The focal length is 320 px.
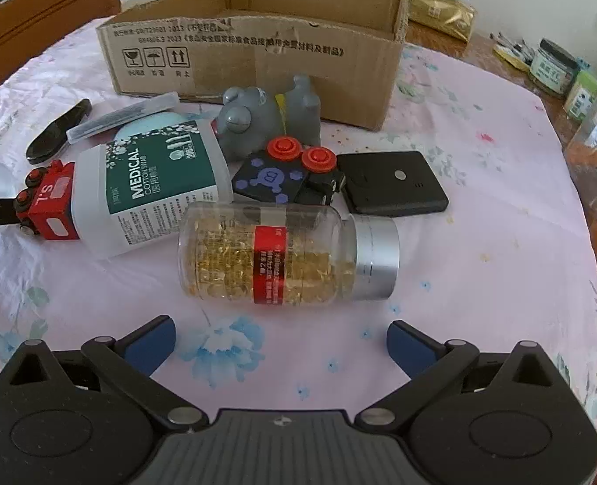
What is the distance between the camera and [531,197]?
216 millimetres

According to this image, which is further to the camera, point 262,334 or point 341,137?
point 341,137

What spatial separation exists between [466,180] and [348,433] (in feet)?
0.714

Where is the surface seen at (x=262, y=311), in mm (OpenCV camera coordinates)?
(-17, 33, 156)

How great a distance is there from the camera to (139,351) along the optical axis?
9.7 cm

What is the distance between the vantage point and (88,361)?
70mm

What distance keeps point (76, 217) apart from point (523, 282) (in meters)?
0.259

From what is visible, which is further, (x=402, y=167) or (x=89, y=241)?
(x=402, y=167)

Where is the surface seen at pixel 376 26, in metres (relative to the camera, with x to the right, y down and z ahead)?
(0.106, -0.284, 0.355)

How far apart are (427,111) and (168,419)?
0.298m

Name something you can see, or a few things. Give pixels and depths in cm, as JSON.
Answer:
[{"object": "capsule bottle", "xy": [275, 258], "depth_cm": 12.6}, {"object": "open cardboard box", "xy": [258, 54], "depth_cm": 20.0}, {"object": "grey toy", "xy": [267, 120], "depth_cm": 18.9}, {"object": "cotton swab box", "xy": [152, 190], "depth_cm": 14.2}]

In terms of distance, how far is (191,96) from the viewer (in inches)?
9.68

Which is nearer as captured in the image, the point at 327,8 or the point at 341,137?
the point at 341,137

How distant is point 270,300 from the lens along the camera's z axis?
0.137 m

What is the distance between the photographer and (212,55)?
209 mm

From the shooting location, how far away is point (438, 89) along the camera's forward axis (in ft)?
0.963

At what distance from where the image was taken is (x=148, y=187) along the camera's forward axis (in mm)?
142

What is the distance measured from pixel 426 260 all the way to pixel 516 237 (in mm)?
83
